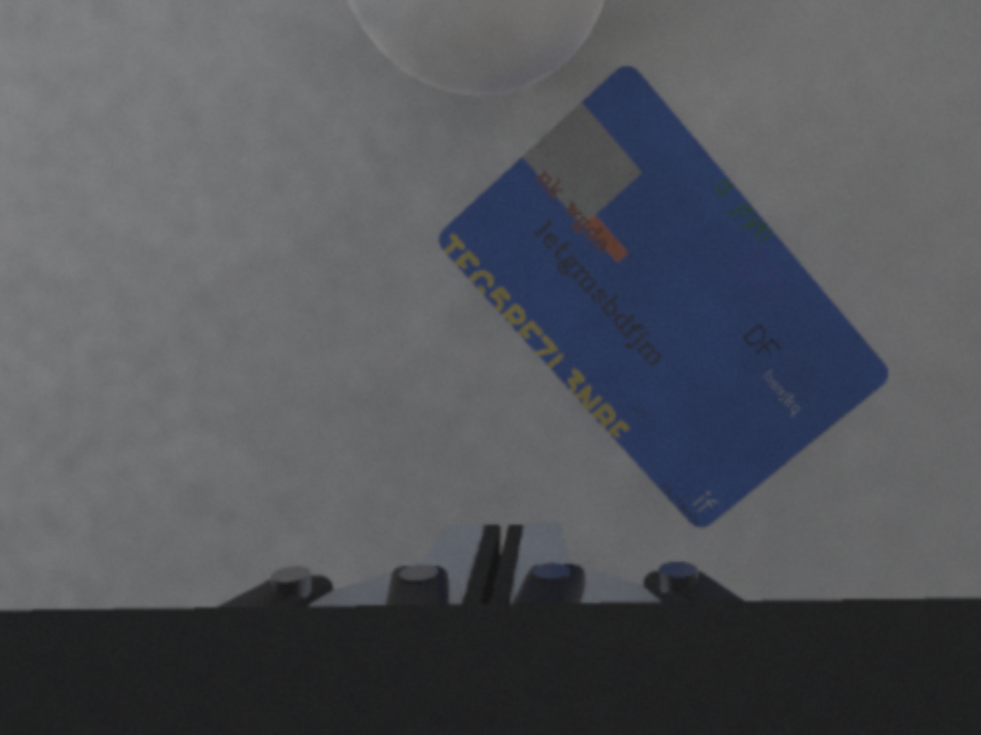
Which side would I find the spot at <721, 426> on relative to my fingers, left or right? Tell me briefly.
Right for the spot at <721, 426>.
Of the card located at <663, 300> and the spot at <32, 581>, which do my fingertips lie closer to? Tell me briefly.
It's the card located at <663, 300> that's closer.
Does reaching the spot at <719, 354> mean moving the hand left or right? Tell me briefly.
Pretty sure it's right.
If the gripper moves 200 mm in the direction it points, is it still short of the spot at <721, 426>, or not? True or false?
False.
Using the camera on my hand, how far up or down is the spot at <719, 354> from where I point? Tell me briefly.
Shift 19 mm up to line up.
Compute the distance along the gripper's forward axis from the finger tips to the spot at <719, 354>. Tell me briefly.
About 65 mm, forward only.
